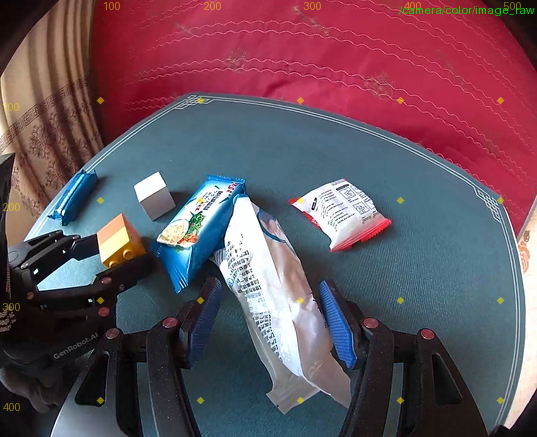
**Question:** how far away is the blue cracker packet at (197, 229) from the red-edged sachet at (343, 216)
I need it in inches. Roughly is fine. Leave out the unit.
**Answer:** 4

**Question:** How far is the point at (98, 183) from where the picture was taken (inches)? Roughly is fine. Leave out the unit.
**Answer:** 9

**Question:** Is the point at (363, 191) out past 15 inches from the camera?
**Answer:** no

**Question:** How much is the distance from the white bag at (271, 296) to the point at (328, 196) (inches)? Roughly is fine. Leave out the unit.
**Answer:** 4

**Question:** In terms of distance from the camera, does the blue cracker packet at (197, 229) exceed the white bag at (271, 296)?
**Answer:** yes

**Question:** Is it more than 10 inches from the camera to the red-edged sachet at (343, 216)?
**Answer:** no

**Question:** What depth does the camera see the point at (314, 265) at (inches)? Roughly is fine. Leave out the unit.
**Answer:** 6

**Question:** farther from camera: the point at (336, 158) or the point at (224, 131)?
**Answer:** point at (224, 131)

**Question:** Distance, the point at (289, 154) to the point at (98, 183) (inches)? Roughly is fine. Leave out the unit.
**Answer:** 11

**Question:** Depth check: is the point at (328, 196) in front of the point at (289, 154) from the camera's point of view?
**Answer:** yes

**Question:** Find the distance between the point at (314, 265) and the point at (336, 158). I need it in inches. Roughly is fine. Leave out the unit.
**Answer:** 6

